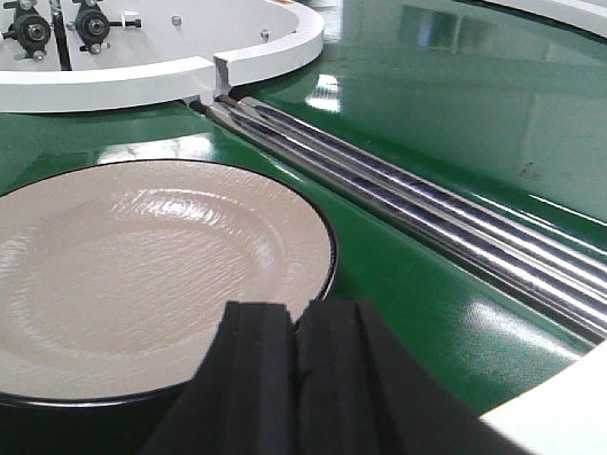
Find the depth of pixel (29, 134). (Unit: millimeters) 540 mm
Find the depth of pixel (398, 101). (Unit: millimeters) 670 mm
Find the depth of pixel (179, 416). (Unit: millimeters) 83 mm
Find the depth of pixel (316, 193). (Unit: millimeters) 470 mm
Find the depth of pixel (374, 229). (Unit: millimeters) 420 mm
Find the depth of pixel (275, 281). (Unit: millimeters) 312 mm
